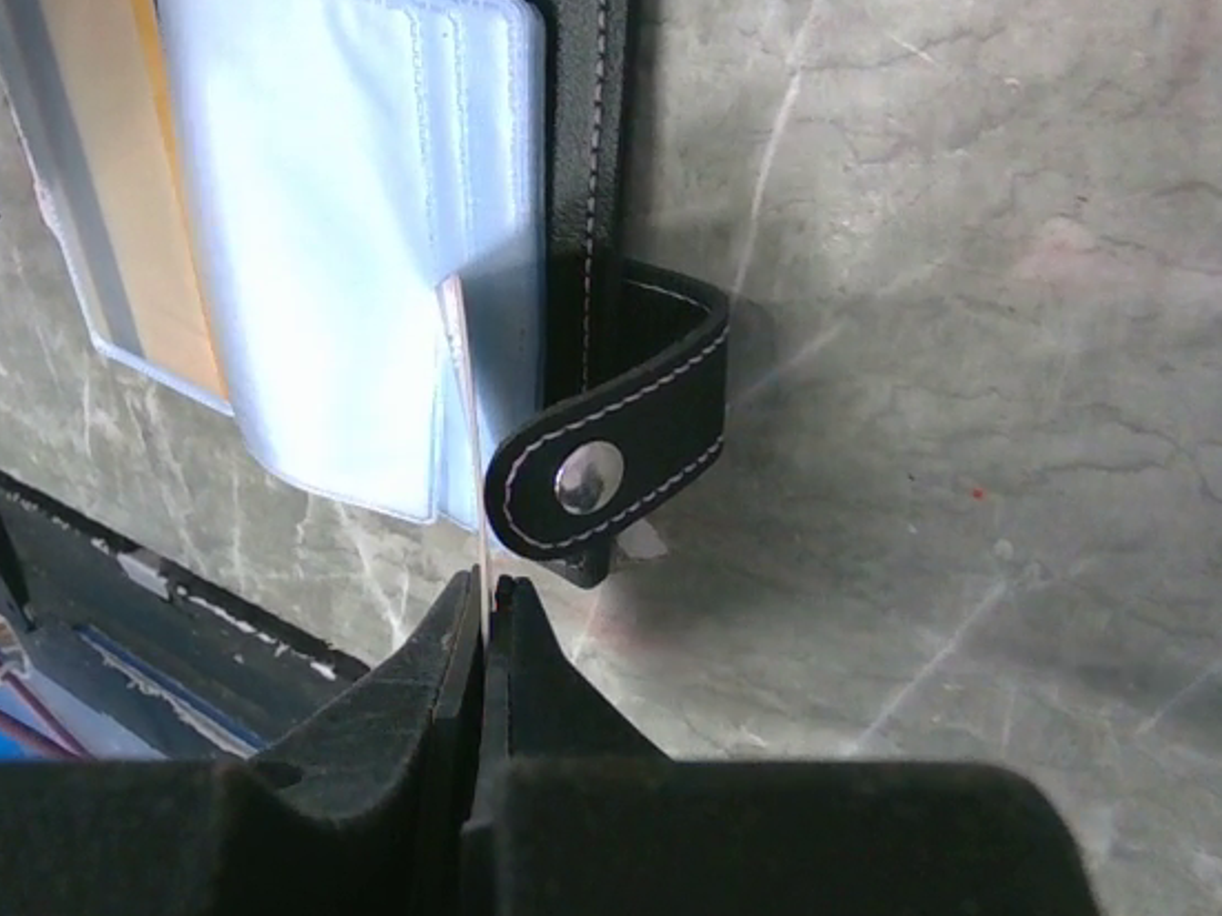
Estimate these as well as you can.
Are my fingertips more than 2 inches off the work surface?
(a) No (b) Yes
a
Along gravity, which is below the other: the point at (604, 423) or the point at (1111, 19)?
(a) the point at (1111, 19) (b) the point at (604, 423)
a
